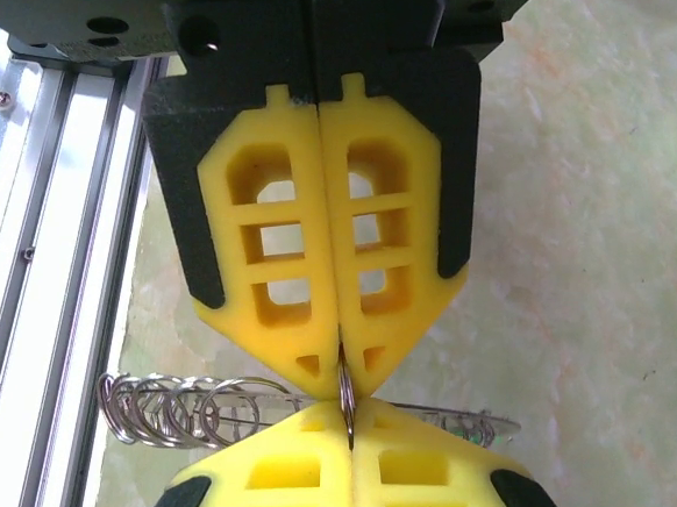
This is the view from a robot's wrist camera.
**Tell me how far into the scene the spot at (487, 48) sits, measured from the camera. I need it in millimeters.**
111

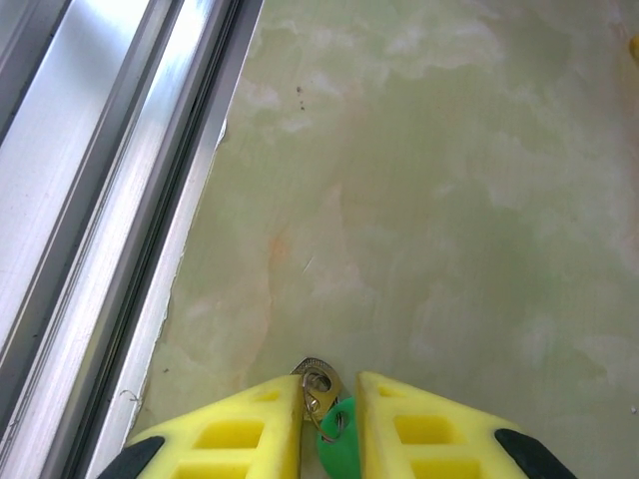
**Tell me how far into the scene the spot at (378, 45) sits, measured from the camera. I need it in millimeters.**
131

